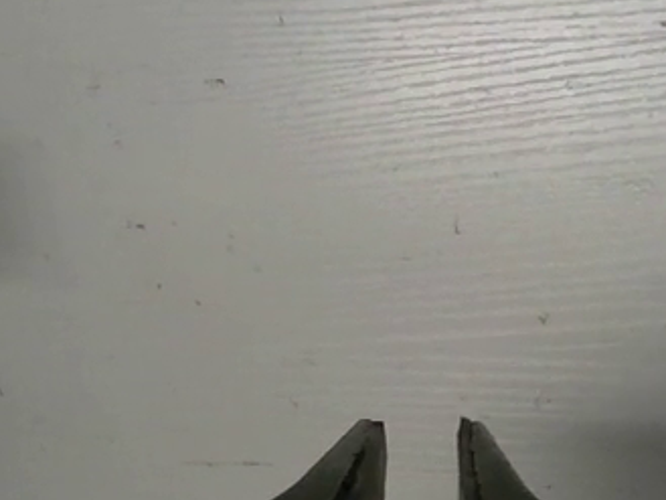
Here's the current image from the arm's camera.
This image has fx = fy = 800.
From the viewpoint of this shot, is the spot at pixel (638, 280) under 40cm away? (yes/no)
Yes

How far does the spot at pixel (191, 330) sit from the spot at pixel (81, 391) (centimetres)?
The distance of the spot at pixel (81, 391) from the spot at pixel (191, 330) is about 5.7cm.

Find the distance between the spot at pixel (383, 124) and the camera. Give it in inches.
The depth of the spot at pixel (383, 124) is 10.7in.

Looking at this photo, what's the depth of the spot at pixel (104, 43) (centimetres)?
The spot at pixel (104, 43) is at a depth of 31.1cm.

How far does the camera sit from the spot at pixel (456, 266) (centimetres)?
The z-distance from the camera to the spot at pixel (456, 266) is 26.6cm.

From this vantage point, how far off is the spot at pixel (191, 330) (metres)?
Seen from the camera, the spot at pixel (191, 330) lies at a depth of 0.307m.

